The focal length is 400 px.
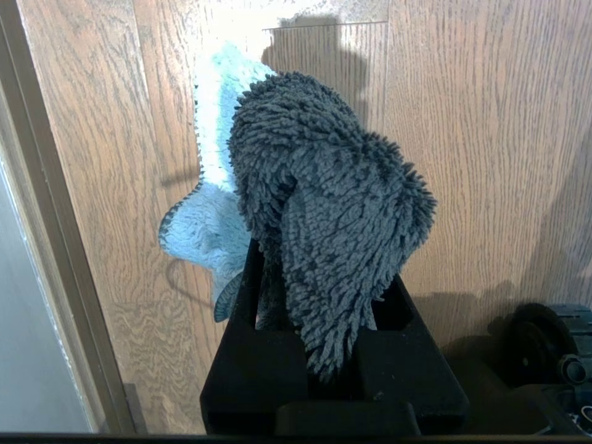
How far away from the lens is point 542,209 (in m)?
0.524

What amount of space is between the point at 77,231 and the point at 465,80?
52.0 centimetres

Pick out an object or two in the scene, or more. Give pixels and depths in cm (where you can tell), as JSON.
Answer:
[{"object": "base wheel", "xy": [560, 345], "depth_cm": 47.8}, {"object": "skirting strip", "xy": [42, 204], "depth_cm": 46.3}, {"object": "floor", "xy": [498, 153], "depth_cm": 49.5}, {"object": "cloth", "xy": [327, 204]}]

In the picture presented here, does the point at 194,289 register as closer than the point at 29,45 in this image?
No

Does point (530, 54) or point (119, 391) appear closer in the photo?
point (530, 54)

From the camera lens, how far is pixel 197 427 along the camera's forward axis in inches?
26.55

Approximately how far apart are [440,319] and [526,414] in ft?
0.721

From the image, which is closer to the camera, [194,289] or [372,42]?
[372,42]

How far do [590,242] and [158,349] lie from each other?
0.631m

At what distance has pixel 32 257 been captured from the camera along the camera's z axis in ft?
1.521

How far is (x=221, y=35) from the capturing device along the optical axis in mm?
436

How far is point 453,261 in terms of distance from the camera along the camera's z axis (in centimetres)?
55.3

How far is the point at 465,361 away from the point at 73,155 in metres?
0.591

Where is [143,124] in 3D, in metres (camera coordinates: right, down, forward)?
(-0.184, -0.117, 0.477)

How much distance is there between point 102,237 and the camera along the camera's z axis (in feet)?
1.762

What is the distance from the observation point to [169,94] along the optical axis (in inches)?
18.25

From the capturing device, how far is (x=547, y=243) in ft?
1.784

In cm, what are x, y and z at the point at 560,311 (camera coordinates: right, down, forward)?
(32.3, 11.0, 50.0)
